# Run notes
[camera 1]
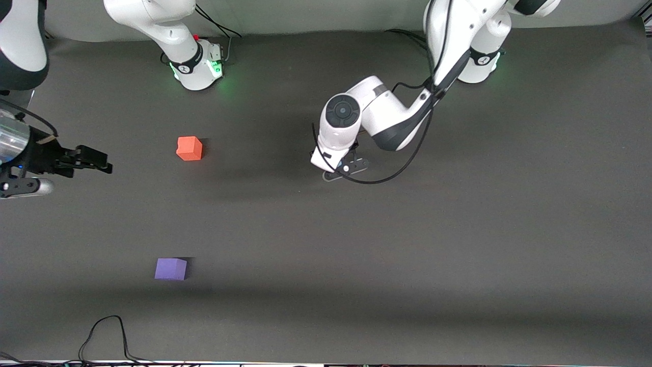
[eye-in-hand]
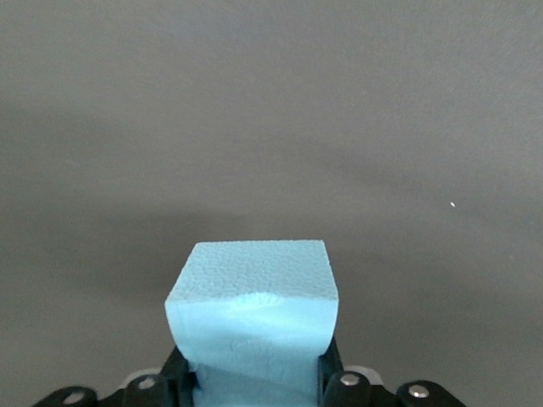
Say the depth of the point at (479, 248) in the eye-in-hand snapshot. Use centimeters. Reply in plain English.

Roughly 27.0 centimeters from the viewpoint.

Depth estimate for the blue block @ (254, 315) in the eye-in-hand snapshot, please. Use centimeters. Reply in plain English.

Roughly 11.4 centimeters.

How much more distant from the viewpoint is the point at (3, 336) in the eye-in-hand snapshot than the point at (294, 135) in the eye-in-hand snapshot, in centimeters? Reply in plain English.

Looks like 4.3 centimeters.

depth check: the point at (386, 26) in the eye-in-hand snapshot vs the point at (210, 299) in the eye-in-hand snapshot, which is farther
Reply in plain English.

The point at (386, 26) in the eye-in-hand snapshot is the more distant one.

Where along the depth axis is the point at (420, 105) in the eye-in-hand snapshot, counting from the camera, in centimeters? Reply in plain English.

Around 24.1 centimeters.

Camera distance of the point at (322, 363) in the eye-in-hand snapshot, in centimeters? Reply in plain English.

Looks like 12.8 centimeters.

